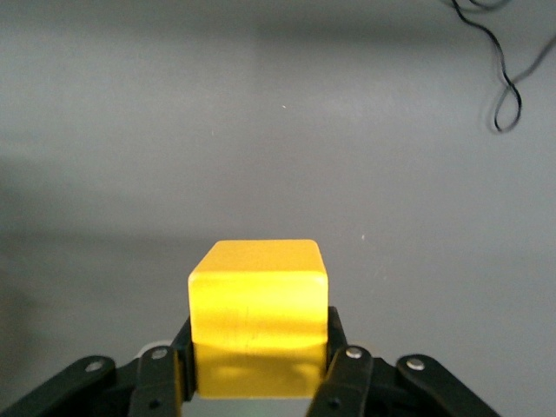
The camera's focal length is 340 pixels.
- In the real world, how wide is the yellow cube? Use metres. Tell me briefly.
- About 0.050 meters, judging by the image.
